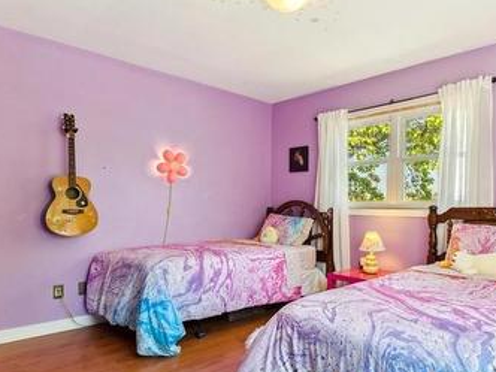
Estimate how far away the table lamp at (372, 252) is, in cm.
351.8
